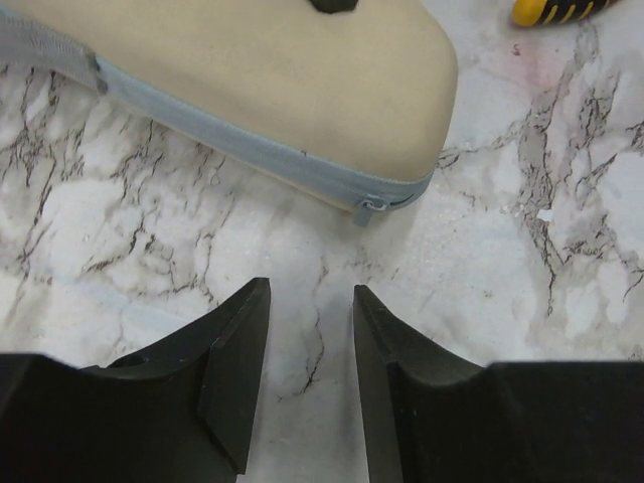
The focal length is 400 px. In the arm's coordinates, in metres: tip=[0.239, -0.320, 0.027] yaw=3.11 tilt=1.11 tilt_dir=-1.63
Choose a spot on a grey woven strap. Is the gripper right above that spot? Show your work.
Grey woven strap: at (27, 42)
Going straight down, the gripper lands at: (307, 299)
Error right in the picture ≈ -0.097 m
Error up in the picture ≈ 0.081 m
Picture right, in the arm's axes = (cos(yaw), sin(yaw)) = (cos(3.11), sin(3.11)) = (-1.000, 0.032)
Picture up, in the arm's axes = (-sin(yaw), cos(yaw)) = (-0.032, -1.000)
Move = error right · picture right + error up · picture up = -0.097 · (-1.000, 0.032) + 0.081 · (-0.032, -1.000) = (0.094, -0.084) m
New position = tip + move = (0.239, -0.320) + (0.094, -0.084) = (0.333, -0.404) m
Length of the move = √(0.094² + (-0.084)²) = 0.126 m
Lined up (within 0.02 m)? 0.126 ≥ 0.02, so no
